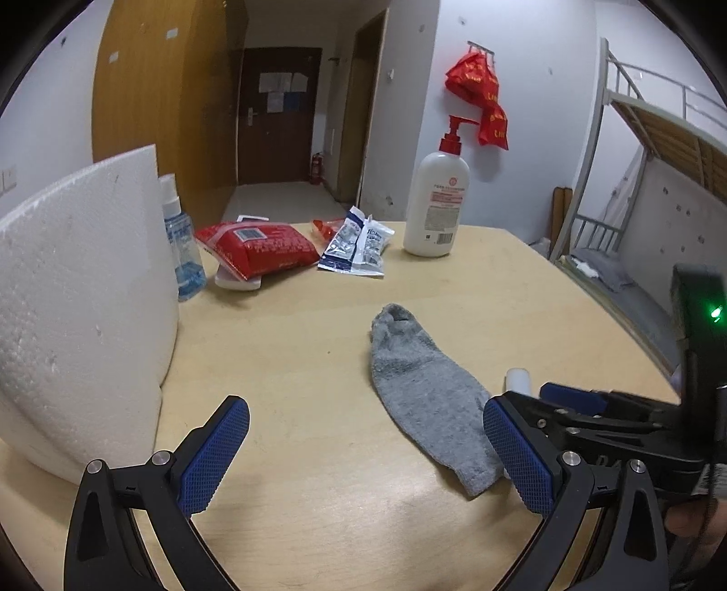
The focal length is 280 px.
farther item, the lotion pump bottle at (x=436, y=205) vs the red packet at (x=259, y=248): The lotion pump bottle
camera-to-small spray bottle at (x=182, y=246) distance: 22.5 cm
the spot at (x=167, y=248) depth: 17.6 cm
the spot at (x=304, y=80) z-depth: 262.7 cm
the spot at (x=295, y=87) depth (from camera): 267.1 cm
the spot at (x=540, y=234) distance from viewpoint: 201.0 cm
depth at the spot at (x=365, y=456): 15.7 cm
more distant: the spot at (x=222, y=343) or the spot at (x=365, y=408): The spot at (x=222, y=343)
